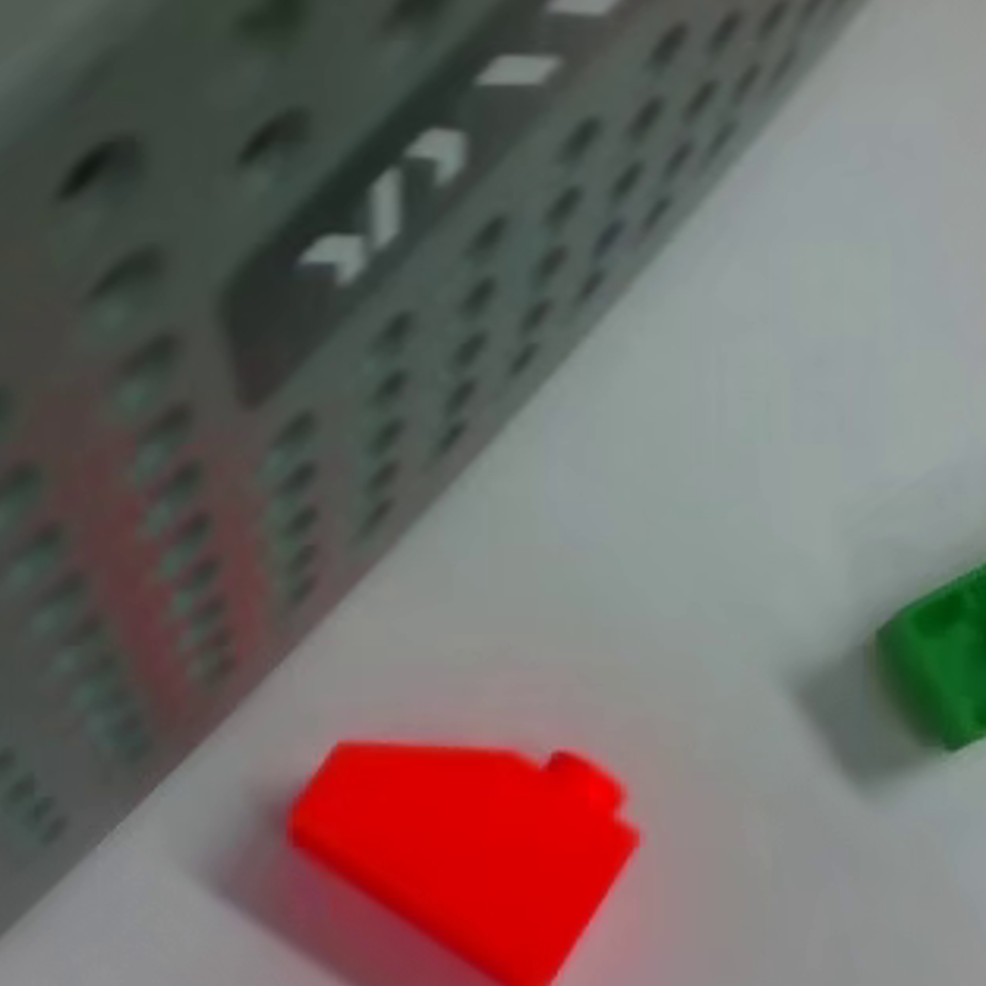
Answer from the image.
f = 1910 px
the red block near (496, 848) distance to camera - 0.195 metres
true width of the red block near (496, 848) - 0.020 metres
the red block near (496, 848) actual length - 0.030 metres
